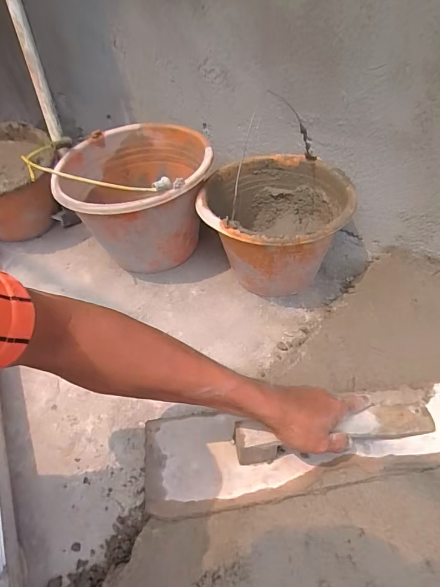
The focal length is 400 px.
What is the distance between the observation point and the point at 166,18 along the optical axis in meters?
0.736

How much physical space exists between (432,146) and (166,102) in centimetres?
55.4

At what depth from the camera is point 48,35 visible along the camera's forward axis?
3.201 feet

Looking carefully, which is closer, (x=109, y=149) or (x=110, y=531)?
(x=110, y=531)

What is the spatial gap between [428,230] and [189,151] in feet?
1.507

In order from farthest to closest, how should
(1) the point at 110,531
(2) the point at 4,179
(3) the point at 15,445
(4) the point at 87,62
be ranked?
(4) the point at 87,62
(2) the point at 4,179
(3) the point at 15,445
(1) the point at 110,531

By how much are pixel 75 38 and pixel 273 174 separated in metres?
0.605

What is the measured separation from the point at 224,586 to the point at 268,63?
0.744 meters

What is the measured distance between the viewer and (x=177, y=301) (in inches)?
28.44

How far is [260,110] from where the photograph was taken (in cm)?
72.7

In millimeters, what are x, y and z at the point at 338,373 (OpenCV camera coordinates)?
(169, 114, 564)

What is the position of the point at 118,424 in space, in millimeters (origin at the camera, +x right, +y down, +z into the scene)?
(-145, 187, 565)

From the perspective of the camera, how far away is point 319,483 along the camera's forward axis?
45.9 cm

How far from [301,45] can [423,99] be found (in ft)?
0.688

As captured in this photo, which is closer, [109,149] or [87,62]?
[109,149]

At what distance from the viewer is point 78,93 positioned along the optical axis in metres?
1.018

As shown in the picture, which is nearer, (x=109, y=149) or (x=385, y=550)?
(x=385, y=550)

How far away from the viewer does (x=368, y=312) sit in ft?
2.063

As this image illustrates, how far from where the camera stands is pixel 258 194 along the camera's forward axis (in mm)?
746

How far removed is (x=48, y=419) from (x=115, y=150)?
20.69 inches

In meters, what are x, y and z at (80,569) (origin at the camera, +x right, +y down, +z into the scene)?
(-0.157, 0.311, 0.445)

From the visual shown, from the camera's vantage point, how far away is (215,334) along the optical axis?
668mm

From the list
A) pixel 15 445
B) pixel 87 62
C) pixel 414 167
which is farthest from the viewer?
pixel 87 62
